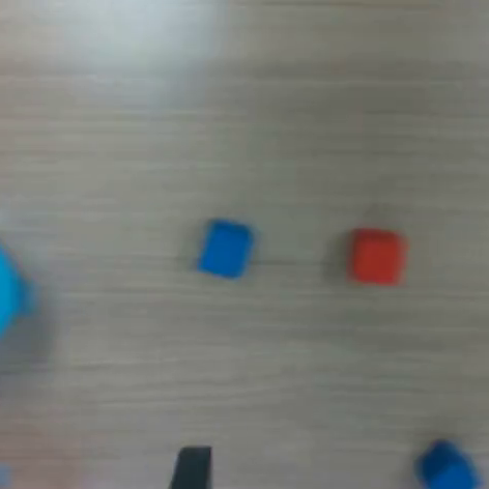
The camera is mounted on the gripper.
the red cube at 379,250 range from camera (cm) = 35.2
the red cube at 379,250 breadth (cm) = 2.9
